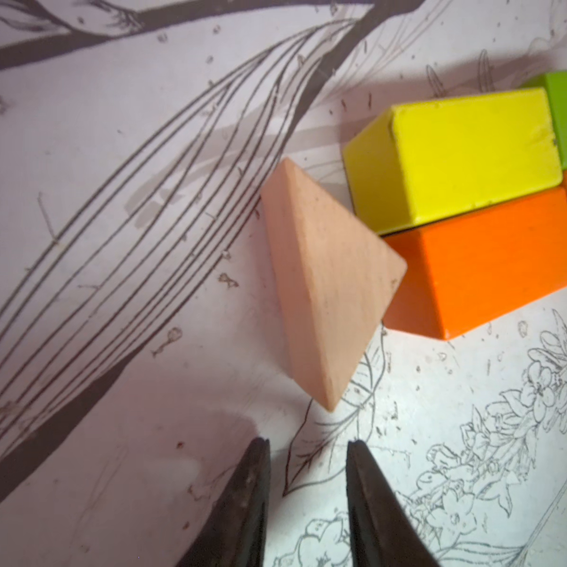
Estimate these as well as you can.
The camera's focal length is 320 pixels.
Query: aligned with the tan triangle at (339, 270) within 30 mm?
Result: no
